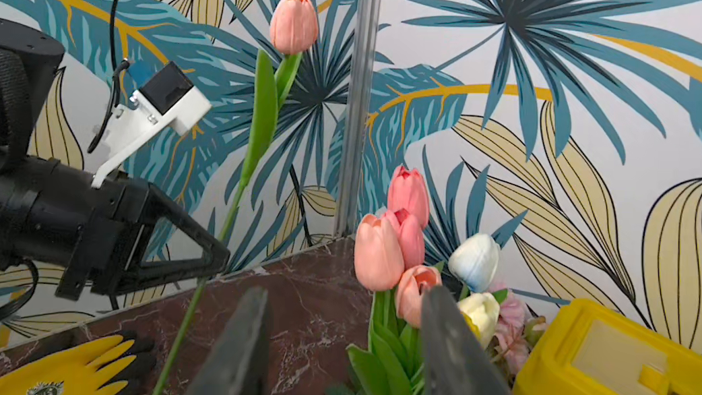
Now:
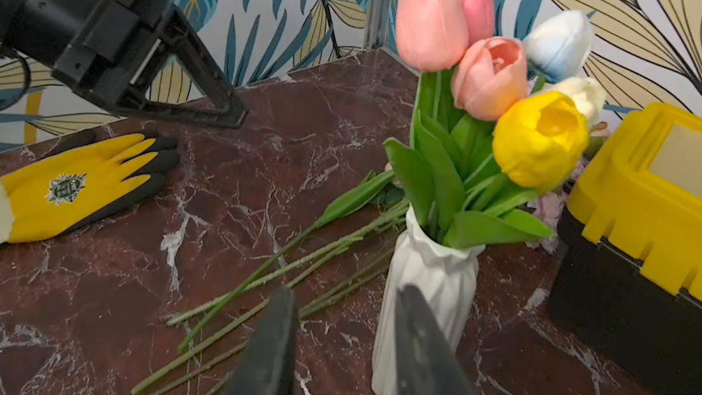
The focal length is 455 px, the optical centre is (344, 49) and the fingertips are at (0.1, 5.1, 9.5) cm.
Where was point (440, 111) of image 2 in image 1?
[389, 319]
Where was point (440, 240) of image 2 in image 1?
out of view
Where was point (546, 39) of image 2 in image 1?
[465, 257]
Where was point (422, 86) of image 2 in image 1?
[376, 299]
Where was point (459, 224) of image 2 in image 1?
out of view
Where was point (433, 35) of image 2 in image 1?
[378, 266]
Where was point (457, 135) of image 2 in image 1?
[404, 338]
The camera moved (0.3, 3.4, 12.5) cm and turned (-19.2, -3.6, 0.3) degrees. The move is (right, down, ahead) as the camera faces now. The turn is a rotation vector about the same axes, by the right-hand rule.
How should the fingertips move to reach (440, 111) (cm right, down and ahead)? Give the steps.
In image 1: (389, 319)
Lens distortion: small, but non-square pixels can throw off triangulation
Depth by eye ≈ 24.3 cm
Right of the camera ≈ 5.1 cm
Down from the camera ≈ 3.1 cm
Offset = (right, down, depth) - fingertips = (5.1, 3.1, 24.3) - (0.1, 5.1, 9.5) = (5.0, -2.0, 14.8) cm
Would closing now pinch that exact spot? no
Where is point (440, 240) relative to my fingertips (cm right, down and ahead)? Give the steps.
In image 1: out of view, so can't triangulate
Depth by eye ≈ 29.2 cm
Right of the camera ≈ 6.2 cm
Down from the camera ≈ 11.5 cm
Offset = (right, down, depth) - fingertips = (6.2, 11.5, 29.2) - (0.1, 5.1, 9.5) = (6.1, 6.4, 19.7) cm
Would closing now pinch that exact spot? no
